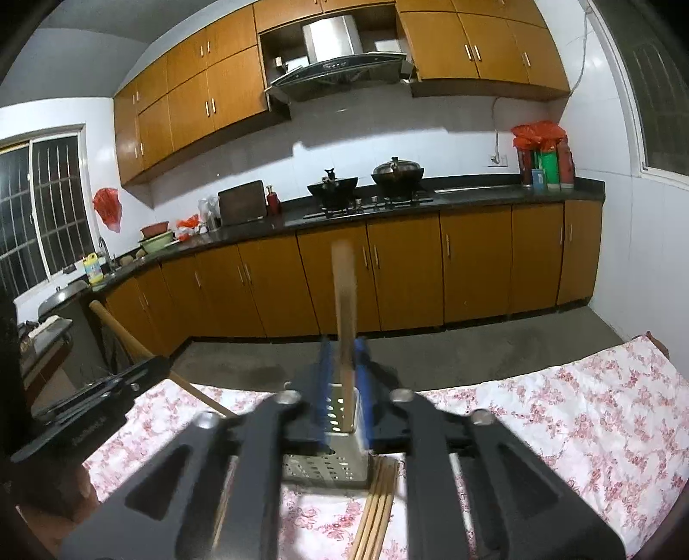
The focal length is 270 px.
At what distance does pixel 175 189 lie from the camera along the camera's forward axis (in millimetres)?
1976

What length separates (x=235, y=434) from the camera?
66 millimetres

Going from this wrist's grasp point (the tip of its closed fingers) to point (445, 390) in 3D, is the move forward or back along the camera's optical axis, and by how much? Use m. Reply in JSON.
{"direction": "forward", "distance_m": 0.247}

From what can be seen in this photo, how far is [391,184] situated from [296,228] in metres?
0.59

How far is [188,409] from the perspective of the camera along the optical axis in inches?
15.99

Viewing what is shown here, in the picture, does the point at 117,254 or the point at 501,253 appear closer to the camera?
the point at 501,253

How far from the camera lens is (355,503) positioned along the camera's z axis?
9.11 inches

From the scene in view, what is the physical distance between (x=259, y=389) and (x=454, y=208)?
1409mm

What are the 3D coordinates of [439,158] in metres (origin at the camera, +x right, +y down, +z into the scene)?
(0.661, -0.841, 1.598)

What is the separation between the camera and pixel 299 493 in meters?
0.25

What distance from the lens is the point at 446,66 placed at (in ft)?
3.45

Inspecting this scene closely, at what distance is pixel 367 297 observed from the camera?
147.3 cm

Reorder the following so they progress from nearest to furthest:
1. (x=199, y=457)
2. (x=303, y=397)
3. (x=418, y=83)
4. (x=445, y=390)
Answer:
(x=199, y=457), (x=303, y=397), (x=445, y=390), (x=418, y=83)

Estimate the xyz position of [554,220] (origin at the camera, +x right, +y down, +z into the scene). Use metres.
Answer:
(1.189, -0.338, 1.104)

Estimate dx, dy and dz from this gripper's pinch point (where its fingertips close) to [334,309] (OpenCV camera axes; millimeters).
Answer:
(-51, 126, 1408)

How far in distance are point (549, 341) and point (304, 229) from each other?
1518 millimetres

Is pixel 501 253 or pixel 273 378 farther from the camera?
pixel 273 378

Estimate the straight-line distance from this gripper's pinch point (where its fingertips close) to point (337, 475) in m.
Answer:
0.22

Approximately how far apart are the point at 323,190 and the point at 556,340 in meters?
1.61

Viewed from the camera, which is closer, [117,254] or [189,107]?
[189,107]

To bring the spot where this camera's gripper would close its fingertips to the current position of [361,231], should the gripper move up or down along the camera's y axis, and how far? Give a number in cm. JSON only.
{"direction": "up", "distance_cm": 28.8}

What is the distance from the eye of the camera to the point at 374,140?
162.6 cm

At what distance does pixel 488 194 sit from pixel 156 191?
277.0cm

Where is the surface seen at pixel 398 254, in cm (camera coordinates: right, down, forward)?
(28.7, -13.8, 134.4)

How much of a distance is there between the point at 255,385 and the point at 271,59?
2.12m

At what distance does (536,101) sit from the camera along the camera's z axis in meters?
1.25

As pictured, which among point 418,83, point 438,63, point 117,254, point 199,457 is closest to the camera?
point 199,457
